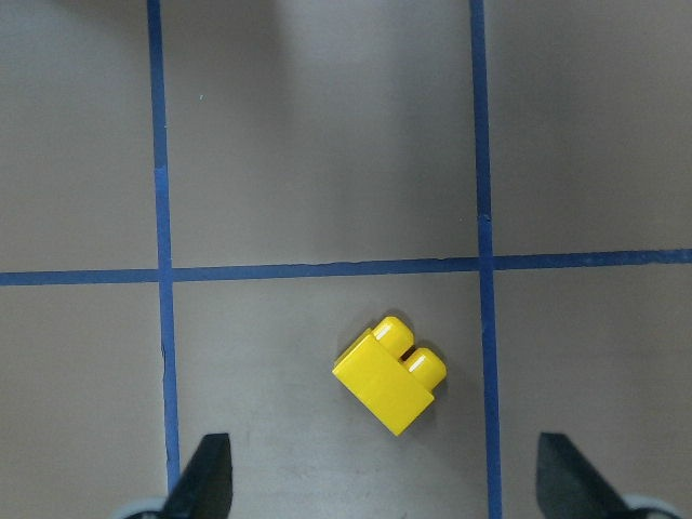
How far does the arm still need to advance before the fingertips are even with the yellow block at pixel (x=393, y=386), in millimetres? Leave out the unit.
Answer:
177
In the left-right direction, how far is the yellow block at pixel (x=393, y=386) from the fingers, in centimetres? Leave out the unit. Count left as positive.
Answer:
-1.6
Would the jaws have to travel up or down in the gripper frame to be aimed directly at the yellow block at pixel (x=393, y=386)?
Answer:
down
